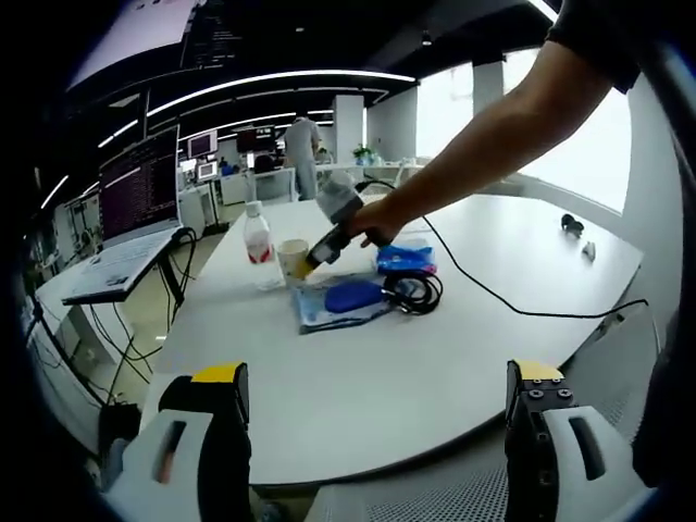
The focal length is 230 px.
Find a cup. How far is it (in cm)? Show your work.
Pixel: (294, 250)
Opposite edges: (292, 239), (292, 285)
Size in the image = 285 - 239 = 46 px
Actual size ≈ 9.5 cm
Distance from the camera = focal length * actual size / size in the image = 230 * 9.5 / 46 = 47.5 cm
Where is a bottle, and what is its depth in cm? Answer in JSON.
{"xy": [257, 231], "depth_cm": 38.1}
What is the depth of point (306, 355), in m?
0.300
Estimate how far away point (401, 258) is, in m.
0.509
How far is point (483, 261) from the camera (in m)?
0.548
